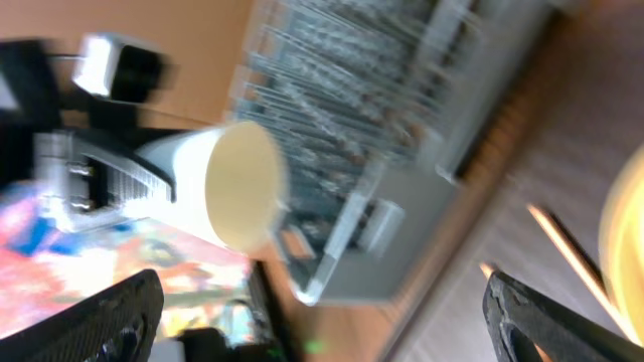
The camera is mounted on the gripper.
depth to the surface at (344, 289):
12.4 inches
farther from camera (the surface at (526, 291) vs the surface at (527, 177)):
the surface at (527, 177)
deeper of the surface at (611, 123) and the surface at (344, 103):
the surface at (344, 103)
the surface at (344, 289) to the surface at (114, 298) straight line:
10.4 inches
depth reading for the surface at (114, 298):
2.8 inches
spatial distance the surface at (223, 210) to the surface at (344, 103):
12.5 inches
